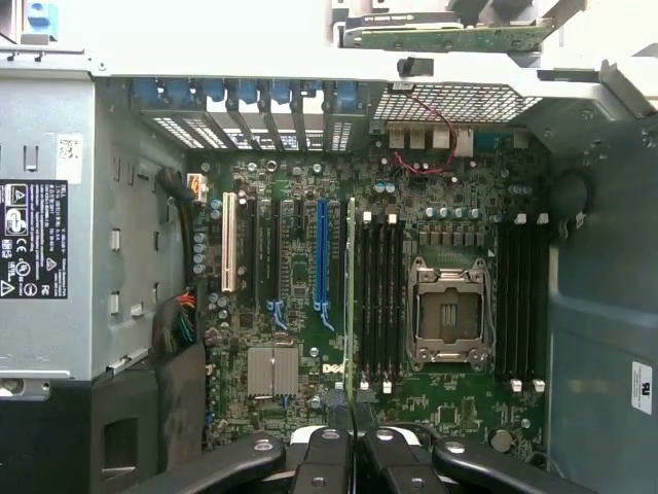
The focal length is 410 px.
Measured from the camera, the farther of pixel [268, 340] and pixel [625, 234] is pixel [268, 340].
Comparing pixel [595, 324] with pixel [288, 35], the object at greater depth is pixel [288, 35].
The open processor socket located at [446, 314] appears at a camera distance of 0.36 meters.
The actual distance between pixel [625, 234] and the open processor socket located at [446, 314] is close to 0.15 meters.
Measured from the camera, pixel [254, 244] is 0.36 meters away.
Pixel [326, 253] sits 0.36 meters from the camera.
The segment joining pixel [254, 244] and pixel [326, 253] has a length of 0.06 meters.
From the viewpoint of this photo, pixel [350, 146] is 0.34 meters away.
